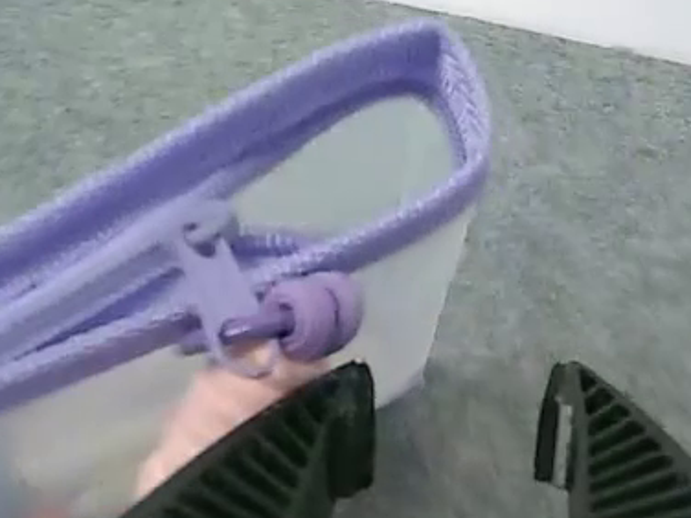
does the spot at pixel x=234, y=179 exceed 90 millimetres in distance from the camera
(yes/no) yes
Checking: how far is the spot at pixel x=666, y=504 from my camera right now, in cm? Around 9.1 centimetres.
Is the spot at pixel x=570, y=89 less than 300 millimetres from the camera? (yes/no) no
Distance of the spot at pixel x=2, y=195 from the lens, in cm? The camera is 41.0 centimetres from the spot at pixel x=2, y=195.
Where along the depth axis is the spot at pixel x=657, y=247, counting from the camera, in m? That's 0.389 metres.
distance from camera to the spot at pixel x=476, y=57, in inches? Approximately 19.6 inches.
